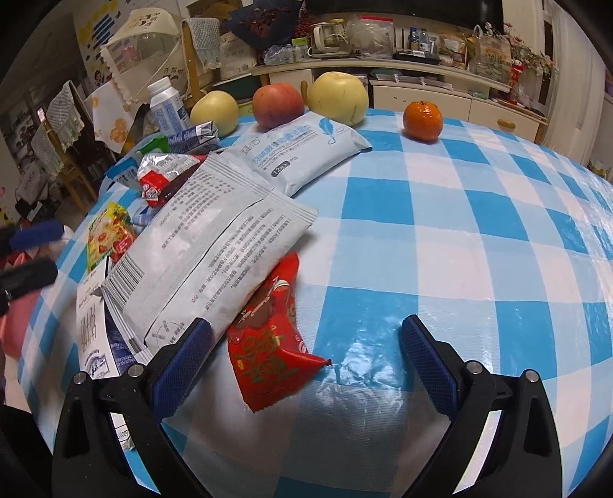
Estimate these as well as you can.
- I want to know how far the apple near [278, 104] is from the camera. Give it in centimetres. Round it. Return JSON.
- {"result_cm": 26}
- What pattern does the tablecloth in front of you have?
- The tablecloth has a blue and white checked pattern.
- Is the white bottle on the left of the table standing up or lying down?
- Standing upright
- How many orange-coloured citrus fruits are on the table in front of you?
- There is one orange-coloured citrus fruit on the table.
